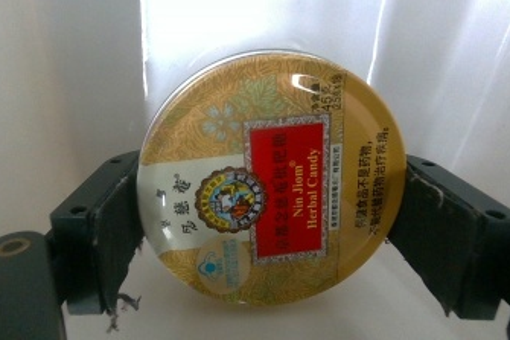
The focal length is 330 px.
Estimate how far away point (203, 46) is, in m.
0.11
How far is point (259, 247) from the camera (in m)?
0.09
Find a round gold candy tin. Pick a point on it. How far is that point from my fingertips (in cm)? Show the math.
Where the fingertips would meet: at (258, 176), depth ~ 11.2 cm
Round gold candy tin: at (271, 165), depth ~ 7.9 cm
Forward = object depth - fingertip depth = 7.9 - 11.2 = -3.3 cm
Right of the fingertips ~ 0.1 cm
Down from the fingertips ~ -0.4 cm
Straight-line distance = sqrt(forward**2 + right**2 + down**2) = sqrt((-3.3)**2 + 0.1**2 + (-0.4)**2) = 3.3 cm
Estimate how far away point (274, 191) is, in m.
0.08
